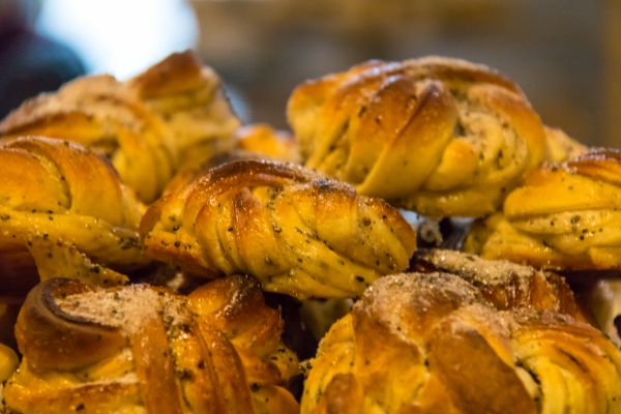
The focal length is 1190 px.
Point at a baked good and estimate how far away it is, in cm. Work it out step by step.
Location: (277, 231)
Endpoints: (145, 214), (414, 245)
Span in the image = √((414 − 145)² + (245 − 214)²) = 271 px
Actual span ≈ 9.5 cm
Depth = focal length × actual span / span in the image = 1190 × 9.5 / 271 = 41.7 cm
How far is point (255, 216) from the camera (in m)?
0.415
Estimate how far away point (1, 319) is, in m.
0.433
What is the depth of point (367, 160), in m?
0.472
